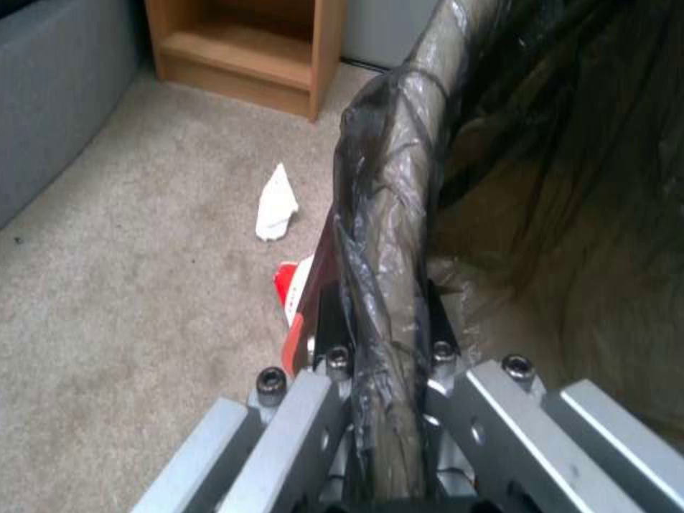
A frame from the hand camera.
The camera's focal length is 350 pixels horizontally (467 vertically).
### For this photo, is the surface at (170, 90) or the surface at (129, 203) closer to the camera?
The surface at (129, 203).

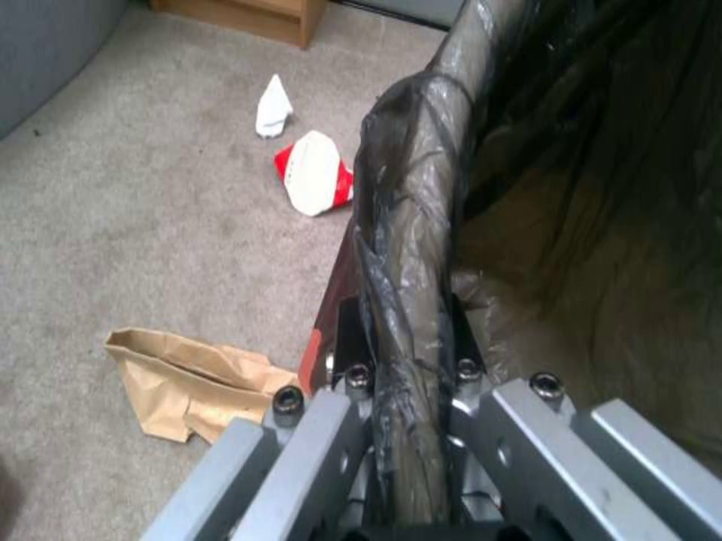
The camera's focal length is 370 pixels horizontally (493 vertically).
### For this photo, is the surface at (245, 256) or the surface at (377, 58) closer to the camera?
The surface at (245, 256).

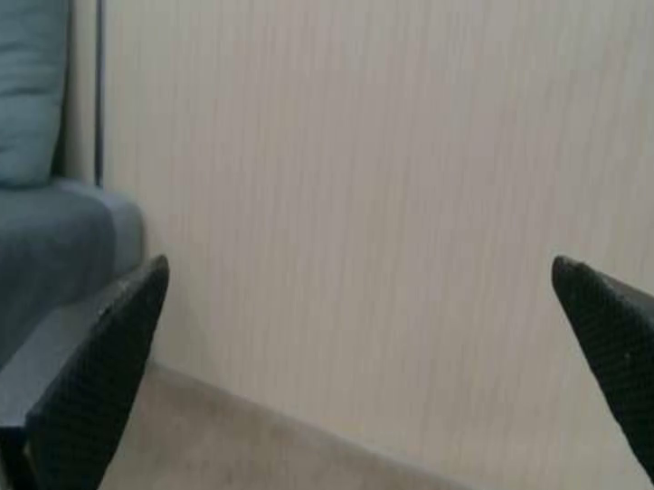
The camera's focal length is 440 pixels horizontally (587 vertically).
### For this photo, is the surface at (270, 108) or the surface at (650, 158) closer to the camera?
The surface at (650, 158).

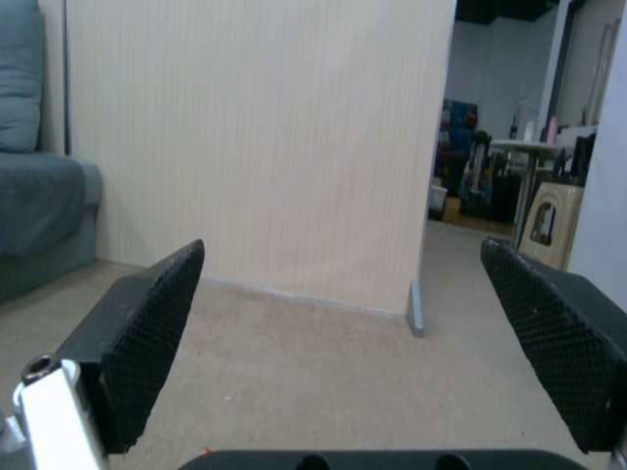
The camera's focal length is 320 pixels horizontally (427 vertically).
### For this photo, is the surface at (558, 66) or the surface at (534, 55) closer to the camera?
The surface at (558, 66).

